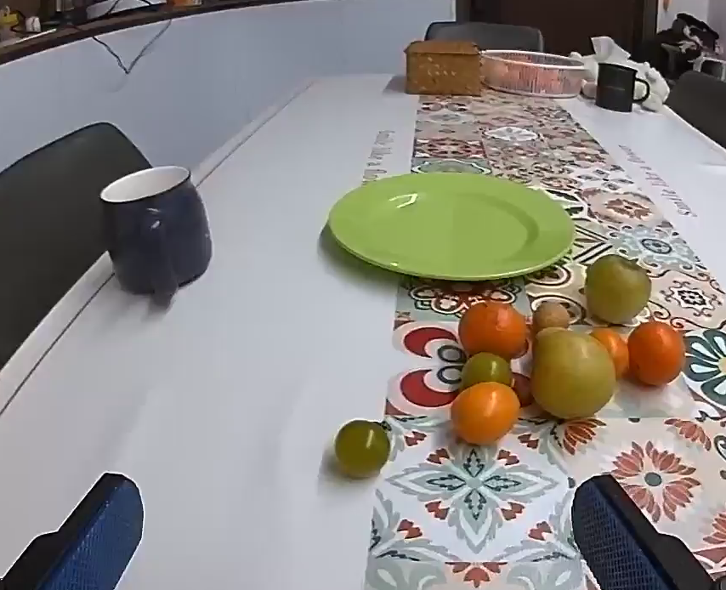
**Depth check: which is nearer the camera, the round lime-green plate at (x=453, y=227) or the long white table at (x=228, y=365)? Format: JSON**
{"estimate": "long white table"}

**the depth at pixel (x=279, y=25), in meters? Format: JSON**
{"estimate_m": 1.95}

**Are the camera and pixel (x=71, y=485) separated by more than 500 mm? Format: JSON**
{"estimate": false}

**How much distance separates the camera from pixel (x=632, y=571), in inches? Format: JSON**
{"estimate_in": 3}

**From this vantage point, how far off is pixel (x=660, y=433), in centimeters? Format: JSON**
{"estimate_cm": 26}

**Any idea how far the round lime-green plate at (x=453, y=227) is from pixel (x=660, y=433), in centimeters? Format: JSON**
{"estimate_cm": 27}

